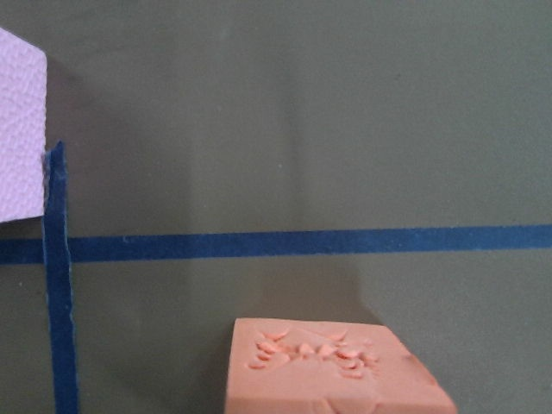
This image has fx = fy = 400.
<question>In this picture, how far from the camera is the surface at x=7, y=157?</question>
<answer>12.7 cm</answer>
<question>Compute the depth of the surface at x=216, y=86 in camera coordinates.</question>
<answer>15.4 cm</answer>
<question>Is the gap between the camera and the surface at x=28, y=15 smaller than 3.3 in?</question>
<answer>no</answer>
